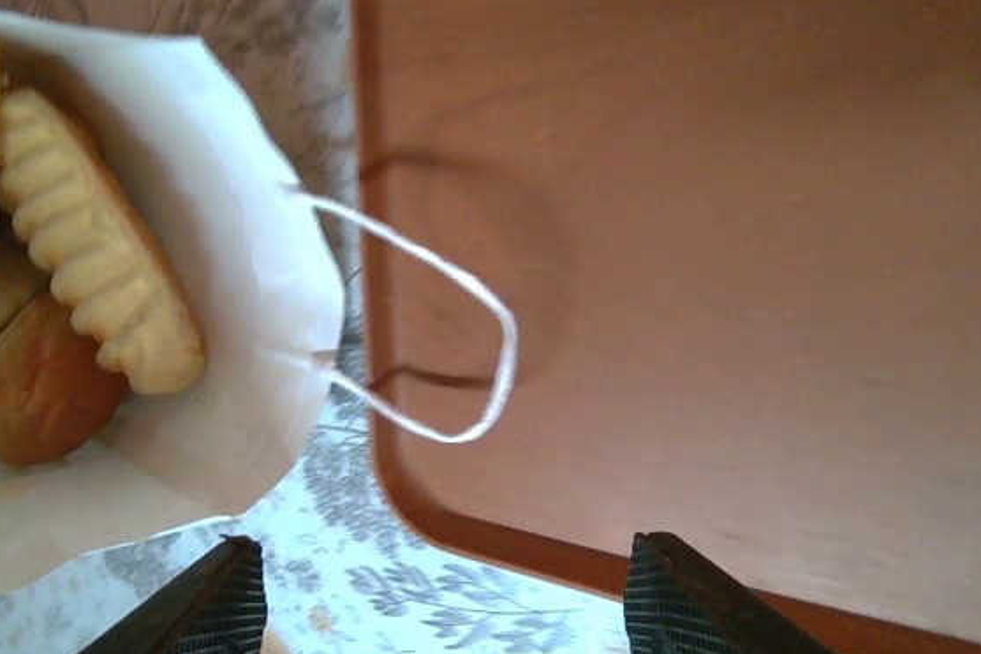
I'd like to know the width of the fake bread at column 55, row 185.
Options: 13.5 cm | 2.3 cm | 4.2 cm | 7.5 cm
4.2 cm
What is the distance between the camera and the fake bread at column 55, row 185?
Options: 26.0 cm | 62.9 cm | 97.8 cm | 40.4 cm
26.0 cm
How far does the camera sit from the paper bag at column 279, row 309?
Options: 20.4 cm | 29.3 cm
29.3 cm
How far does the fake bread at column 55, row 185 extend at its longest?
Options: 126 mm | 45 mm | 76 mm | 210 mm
126 mm
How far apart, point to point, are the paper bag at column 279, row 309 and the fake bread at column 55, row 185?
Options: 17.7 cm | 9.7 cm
9.7 cm
